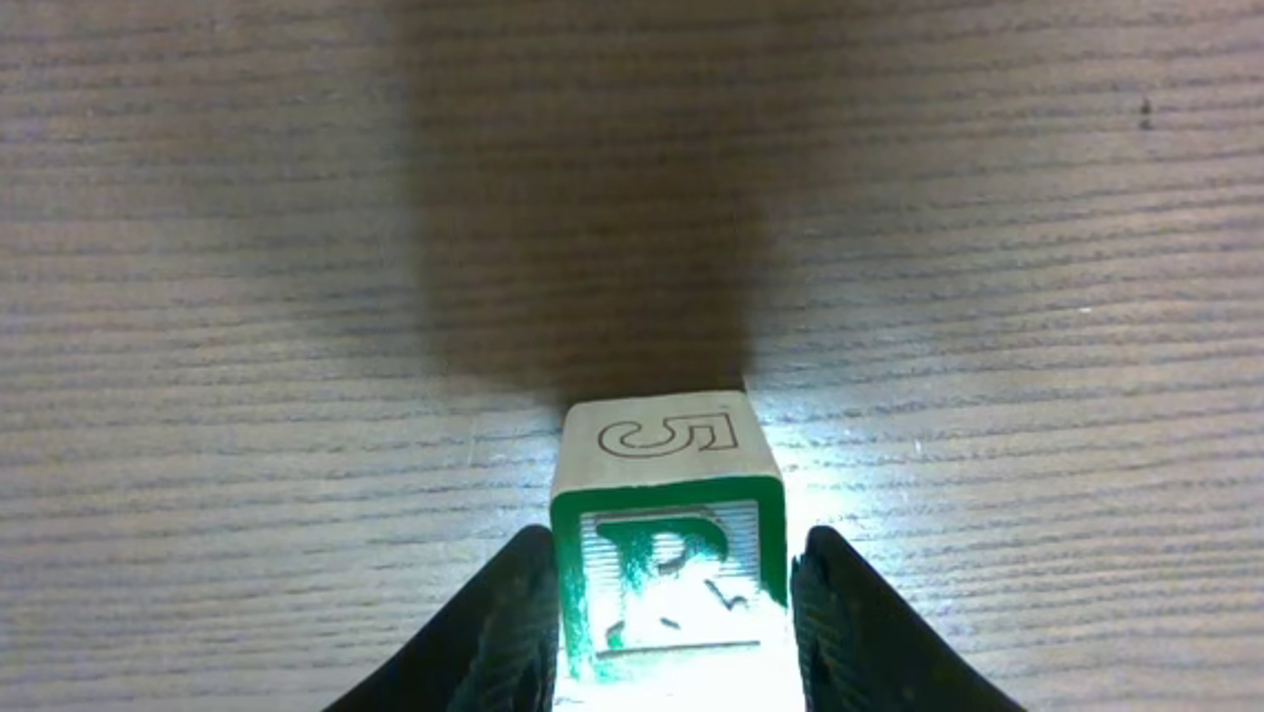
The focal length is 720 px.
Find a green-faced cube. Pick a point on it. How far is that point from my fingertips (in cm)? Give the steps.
Where the fingertips would meet: at (663, 568), depth ≈ 9.5 cm
Green-faced cube: at (668, 486), depth ≈ 8.7 cm
Forward = object depth - fingertip depth = 8.7 - 9.5 = -0.8 cm
Right of the fingertips ≈ 0.1 cm
Down from the fingertips ≈ -1.3 cm
Distance = √(forward² + right² + down²) = √((-0.8)² + 0.1² + (-1.3)²) = 1.5 cm
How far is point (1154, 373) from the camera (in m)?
0.12
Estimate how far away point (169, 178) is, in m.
0.11
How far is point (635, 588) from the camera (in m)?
0.09
